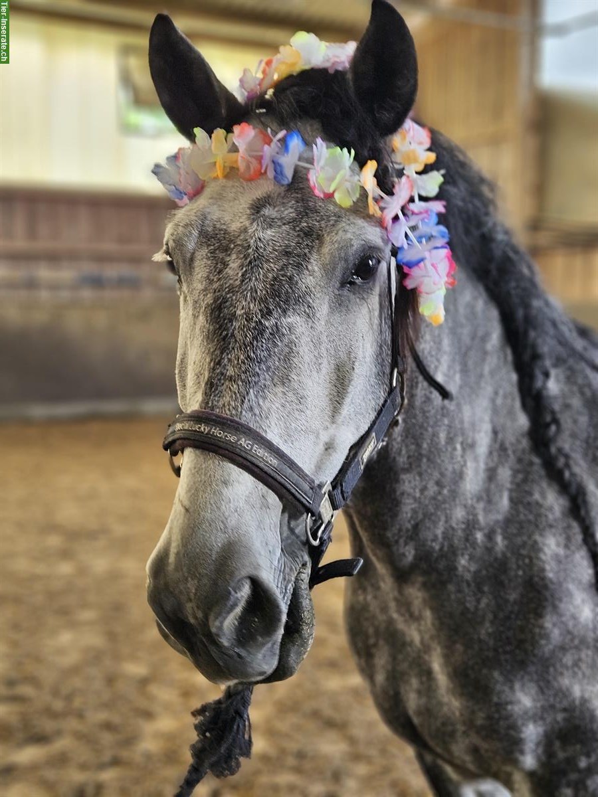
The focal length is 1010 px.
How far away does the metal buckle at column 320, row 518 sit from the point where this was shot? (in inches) Roughly 37.8 in.
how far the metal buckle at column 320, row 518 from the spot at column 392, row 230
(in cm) ~29.9 cm
